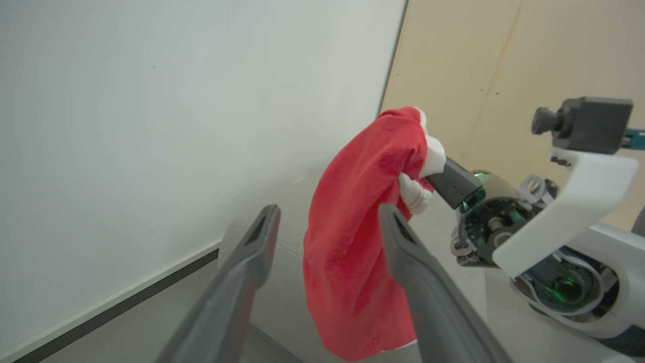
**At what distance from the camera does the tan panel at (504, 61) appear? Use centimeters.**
about 119 centimeters

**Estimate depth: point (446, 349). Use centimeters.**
about 6 centimeters

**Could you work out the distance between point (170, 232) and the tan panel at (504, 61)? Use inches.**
about 64 inches

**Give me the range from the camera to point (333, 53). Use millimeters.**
about 1017 millimeters

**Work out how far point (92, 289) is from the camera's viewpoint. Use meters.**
about 0.54 meters

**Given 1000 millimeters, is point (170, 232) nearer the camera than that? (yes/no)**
yes

